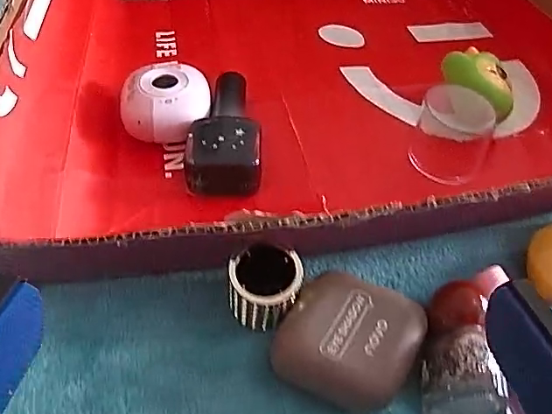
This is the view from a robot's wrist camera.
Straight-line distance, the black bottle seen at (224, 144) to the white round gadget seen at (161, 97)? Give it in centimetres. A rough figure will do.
Approximately 4 cm.
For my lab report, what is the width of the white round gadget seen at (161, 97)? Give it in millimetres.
Something like 46 mm.
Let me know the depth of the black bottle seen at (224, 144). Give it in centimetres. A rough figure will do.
24 cm from the camera.
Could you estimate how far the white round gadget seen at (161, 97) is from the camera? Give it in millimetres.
262 mm from the camera.
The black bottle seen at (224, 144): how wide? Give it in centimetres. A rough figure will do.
Just about 3 cm.
